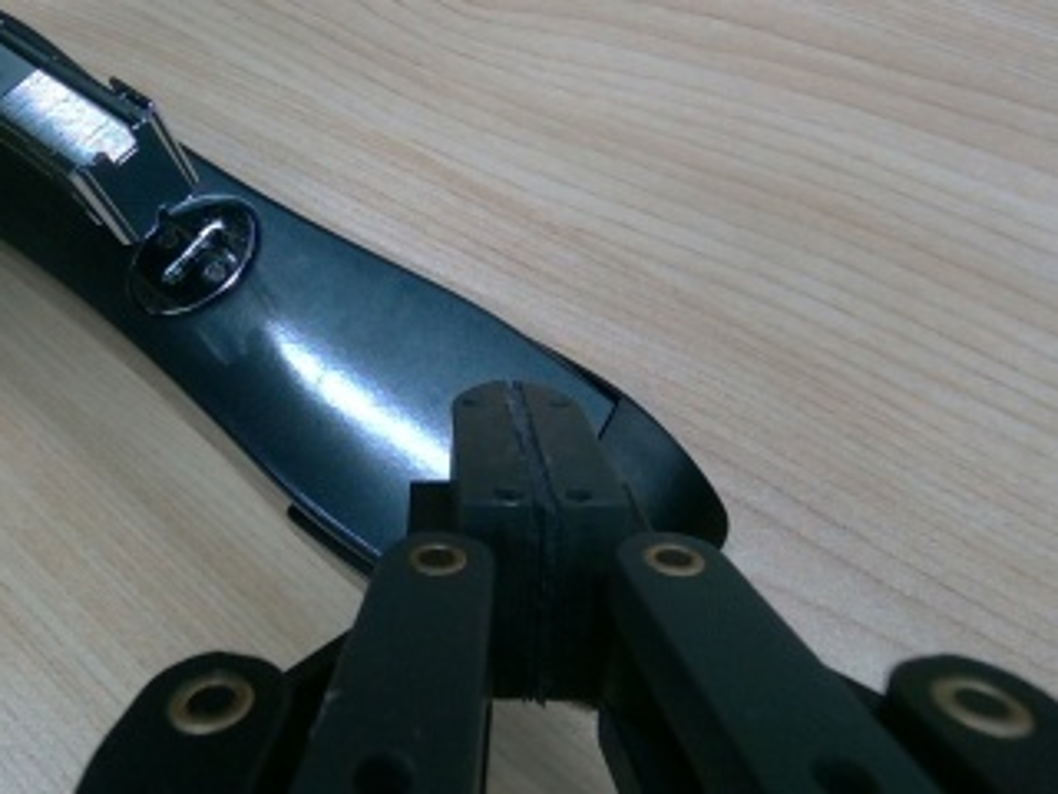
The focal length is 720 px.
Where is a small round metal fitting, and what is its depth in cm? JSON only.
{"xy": [190, 263], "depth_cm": 13.6}
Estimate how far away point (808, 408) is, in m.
0.13
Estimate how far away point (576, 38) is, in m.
0.17
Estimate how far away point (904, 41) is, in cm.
16.3
